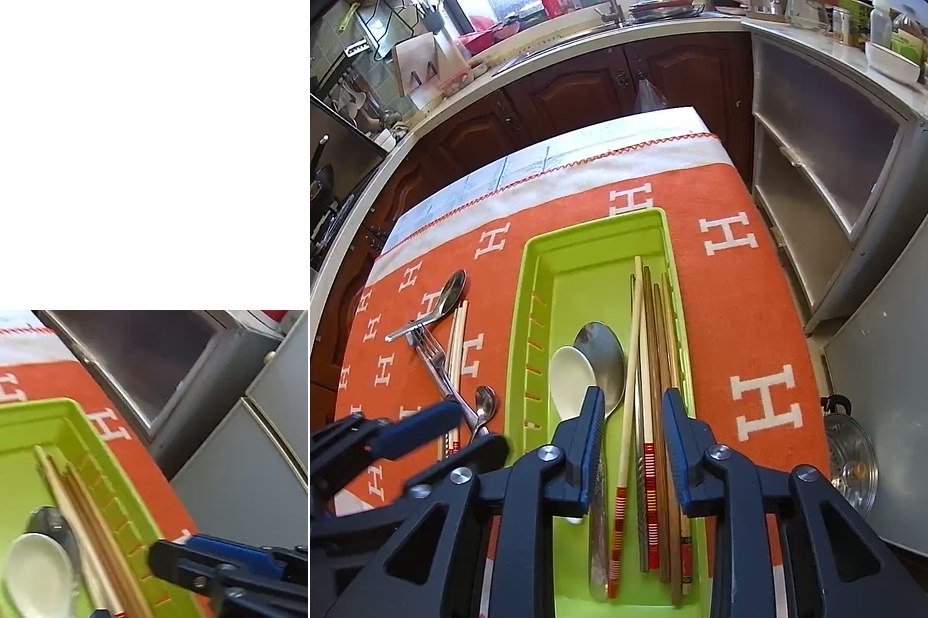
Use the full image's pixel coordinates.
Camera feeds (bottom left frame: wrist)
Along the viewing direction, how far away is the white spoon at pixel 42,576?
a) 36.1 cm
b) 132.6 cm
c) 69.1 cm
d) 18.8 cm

d

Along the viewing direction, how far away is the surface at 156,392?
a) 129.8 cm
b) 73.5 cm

b

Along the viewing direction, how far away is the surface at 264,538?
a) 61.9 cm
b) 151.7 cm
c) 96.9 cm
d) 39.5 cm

a

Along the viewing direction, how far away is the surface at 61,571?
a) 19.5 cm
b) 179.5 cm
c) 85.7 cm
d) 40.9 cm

a

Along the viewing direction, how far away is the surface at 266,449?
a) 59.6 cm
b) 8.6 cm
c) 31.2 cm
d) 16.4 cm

a

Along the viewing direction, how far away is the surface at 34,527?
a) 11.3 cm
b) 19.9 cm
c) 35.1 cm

b

